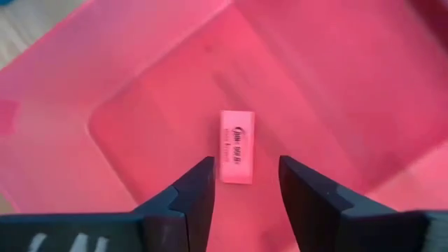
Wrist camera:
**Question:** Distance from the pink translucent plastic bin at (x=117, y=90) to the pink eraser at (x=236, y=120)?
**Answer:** 9.3 centimetres

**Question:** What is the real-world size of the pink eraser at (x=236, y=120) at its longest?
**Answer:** 4.9 centimetres

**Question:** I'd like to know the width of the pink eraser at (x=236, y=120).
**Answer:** 2.2 centimetres

